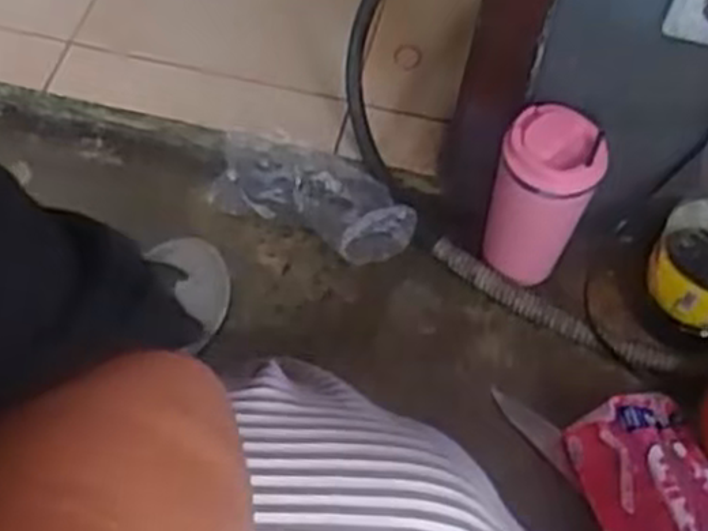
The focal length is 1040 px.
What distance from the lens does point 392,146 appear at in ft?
3.264

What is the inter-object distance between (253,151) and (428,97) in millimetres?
181

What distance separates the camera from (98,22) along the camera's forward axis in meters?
1.062

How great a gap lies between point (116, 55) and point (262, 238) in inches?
9.75

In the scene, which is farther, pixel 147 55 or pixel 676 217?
pixel 147 55

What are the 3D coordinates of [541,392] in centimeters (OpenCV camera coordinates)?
(16.7, 11.3, 92.7)

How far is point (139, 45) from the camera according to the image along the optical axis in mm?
1049

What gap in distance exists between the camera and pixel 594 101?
0.857m

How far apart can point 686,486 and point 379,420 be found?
47.2 cm

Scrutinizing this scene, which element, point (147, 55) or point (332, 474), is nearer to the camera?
point (332, 474)

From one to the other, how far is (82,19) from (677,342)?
2.191 ft

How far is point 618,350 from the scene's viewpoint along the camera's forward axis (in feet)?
3.044

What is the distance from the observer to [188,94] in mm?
1052

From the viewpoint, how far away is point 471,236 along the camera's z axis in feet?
3.175

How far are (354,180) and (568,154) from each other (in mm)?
227

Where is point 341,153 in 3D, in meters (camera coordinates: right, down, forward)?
(-0.012, -0.108, 1.003)

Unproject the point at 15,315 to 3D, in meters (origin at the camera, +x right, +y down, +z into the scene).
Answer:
(-0.075, 0.011, 0.231)

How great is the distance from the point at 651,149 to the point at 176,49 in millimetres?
482

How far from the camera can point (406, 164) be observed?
984 mm

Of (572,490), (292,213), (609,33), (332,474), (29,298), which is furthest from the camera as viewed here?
(292,213)

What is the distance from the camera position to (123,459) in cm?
20.5

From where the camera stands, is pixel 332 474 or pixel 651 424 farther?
pixel 651 424

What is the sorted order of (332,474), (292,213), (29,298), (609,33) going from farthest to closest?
(292,213), (609,33), (332,474), (29,298)
